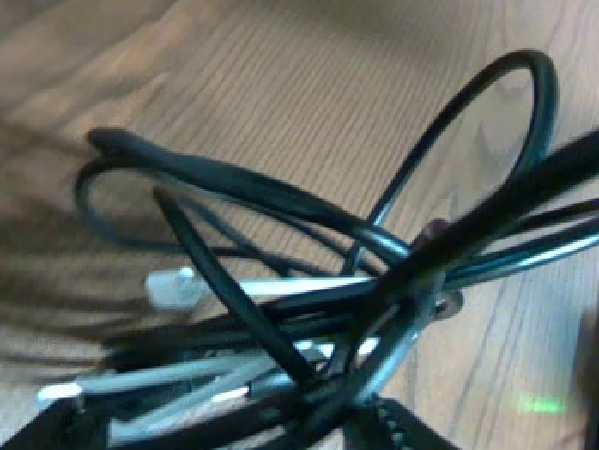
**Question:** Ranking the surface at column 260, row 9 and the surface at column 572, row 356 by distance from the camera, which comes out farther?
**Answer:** surface at column 572, row 356

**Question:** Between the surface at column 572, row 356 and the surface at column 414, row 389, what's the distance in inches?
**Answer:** 7.4

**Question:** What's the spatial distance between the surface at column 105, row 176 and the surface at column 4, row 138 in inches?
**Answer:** 1.5

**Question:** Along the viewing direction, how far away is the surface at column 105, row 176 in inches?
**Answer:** 8.3

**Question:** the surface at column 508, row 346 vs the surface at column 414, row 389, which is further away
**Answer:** surface at column 508, row 346

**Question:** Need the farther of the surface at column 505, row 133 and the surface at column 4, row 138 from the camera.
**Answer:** surface at column 505, row 133

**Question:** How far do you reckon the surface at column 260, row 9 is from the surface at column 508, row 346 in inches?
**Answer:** 10.3

